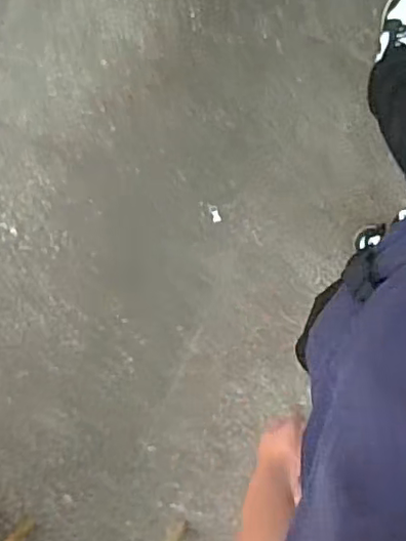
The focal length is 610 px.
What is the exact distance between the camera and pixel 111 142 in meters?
1.48

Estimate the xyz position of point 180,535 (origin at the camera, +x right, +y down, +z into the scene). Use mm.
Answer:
(-47, 607, 1606)

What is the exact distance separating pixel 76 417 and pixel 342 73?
1.08m

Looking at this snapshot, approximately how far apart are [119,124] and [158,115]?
105mm

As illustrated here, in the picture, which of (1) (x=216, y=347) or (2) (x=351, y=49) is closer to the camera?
(2) (x=351, y=49)

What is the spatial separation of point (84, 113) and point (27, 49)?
22.0cm

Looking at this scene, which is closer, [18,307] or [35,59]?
[35,59]

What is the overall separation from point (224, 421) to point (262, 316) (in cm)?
27.7

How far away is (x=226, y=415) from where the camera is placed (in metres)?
1.54

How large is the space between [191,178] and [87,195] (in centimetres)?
26.7

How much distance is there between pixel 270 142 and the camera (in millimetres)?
1375

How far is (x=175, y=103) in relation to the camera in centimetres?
141.2

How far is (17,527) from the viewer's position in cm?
170.6

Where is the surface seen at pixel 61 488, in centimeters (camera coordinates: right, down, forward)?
(-35.0, 52.5, 169.4)

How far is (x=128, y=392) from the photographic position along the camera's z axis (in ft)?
5.30

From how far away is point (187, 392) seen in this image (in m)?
1.57

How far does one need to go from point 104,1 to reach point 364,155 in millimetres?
723

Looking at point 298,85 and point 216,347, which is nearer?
point 298,85

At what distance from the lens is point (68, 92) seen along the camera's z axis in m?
1.47

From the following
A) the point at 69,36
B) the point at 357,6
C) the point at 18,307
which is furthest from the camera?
the point at 18,307

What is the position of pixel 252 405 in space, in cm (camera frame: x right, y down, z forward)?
(11.9, 30.2, 150.9)

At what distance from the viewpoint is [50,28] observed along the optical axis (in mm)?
1442

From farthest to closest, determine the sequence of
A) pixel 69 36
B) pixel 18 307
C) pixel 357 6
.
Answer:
1. pixel 18 307
2. pixel 69 36
3. pixel 357 6
